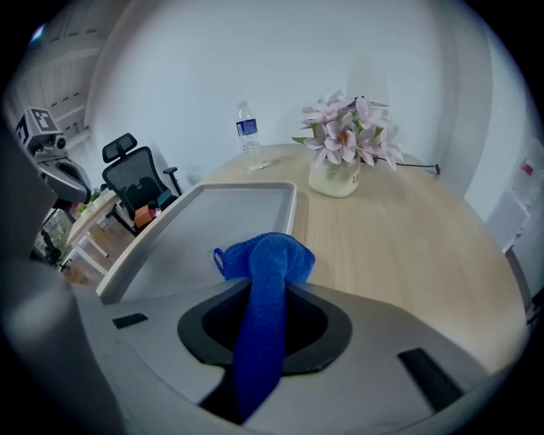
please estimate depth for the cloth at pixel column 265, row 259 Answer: about 101 mm
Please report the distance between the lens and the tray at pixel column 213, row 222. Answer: about 221 mm
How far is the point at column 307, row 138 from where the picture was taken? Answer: about 195 mm
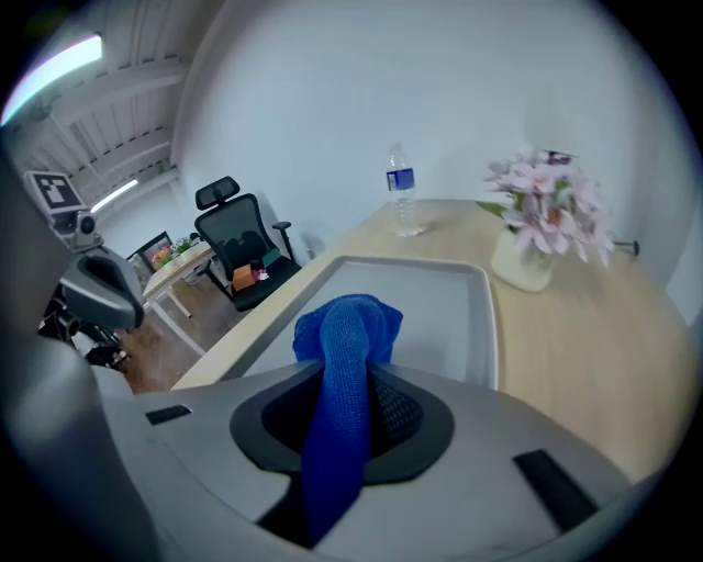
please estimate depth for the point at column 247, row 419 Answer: about 39 mm
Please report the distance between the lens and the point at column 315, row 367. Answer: about 89 mm
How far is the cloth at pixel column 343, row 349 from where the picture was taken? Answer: about 94 mm
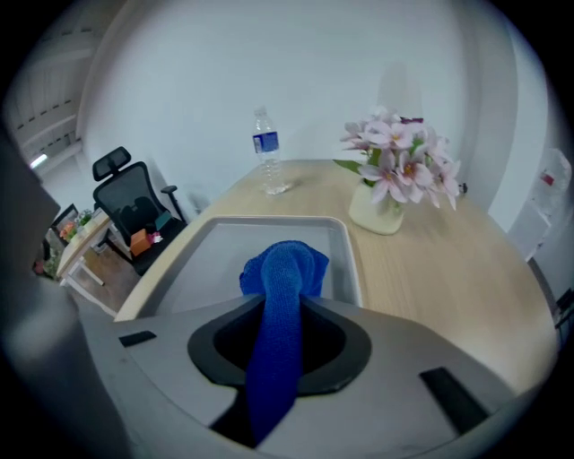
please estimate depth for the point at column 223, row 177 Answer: about 869 mm
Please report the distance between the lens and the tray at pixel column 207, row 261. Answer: about 197 mm
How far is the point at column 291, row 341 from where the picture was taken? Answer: about 64 mm
